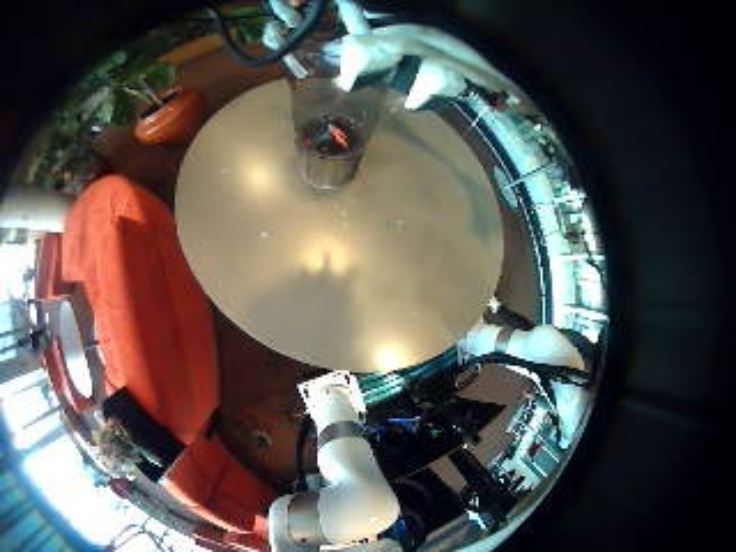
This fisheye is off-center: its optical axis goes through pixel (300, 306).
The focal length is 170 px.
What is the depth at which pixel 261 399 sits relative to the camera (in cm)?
109.5

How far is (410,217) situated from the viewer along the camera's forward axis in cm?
28.7

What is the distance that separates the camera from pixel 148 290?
0.542m

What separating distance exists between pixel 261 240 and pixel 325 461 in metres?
0.392

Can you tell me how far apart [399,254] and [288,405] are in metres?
1.163

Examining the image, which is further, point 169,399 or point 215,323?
point 215,323

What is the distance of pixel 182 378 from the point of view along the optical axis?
0.674 meters

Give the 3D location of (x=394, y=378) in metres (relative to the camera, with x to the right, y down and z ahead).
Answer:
(0.241, 0.185, 0.387)

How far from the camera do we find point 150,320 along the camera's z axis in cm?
54.2

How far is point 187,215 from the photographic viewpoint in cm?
30.2

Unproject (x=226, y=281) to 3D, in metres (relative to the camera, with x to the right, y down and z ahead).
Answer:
(-0.141, -0.047, 0.313)

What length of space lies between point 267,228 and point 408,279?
0.285 m

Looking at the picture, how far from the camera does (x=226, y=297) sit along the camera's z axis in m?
0.315

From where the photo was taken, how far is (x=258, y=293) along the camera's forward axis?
312 millimetres

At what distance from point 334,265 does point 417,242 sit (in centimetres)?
18.1

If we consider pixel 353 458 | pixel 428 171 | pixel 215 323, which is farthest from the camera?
pixel 215 323

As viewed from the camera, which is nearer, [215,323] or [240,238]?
[240,238]

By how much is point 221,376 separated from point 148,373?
63.3 cm

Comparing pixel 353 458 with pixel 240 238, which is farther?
pixel 240 238

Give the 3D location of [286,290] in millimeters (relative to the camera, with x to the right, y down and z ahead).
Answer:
(-25, -28, 310)

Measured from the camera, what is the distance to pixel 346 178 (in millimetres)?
261

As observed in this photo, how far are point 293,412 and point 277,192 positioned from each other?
1.270 metres

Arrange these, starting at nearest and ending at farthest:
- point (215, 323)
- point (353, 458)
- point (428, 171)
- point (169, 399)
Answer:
point (353, 458) < point (428, 171) < point (169, 399) < point (215, 323)
